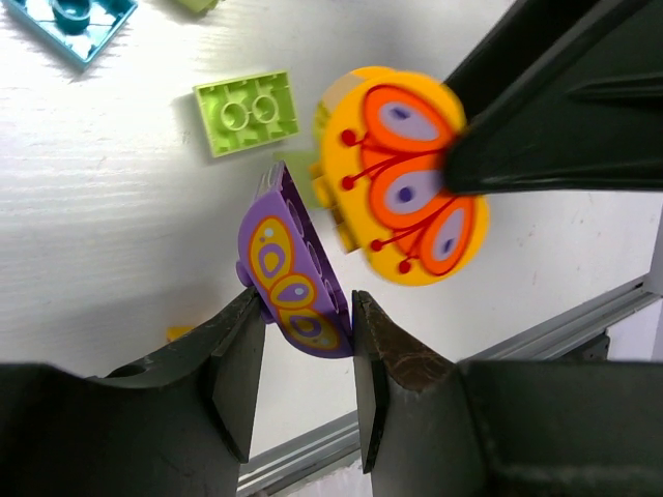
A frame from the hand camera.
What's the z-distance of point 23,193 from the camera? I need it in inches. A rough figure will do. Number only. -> 7
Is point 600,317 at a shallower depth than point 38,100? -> no
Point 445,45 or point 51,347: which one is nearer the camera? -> point 51,347
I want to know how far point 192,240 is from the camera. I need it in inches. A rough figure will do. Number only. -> 8
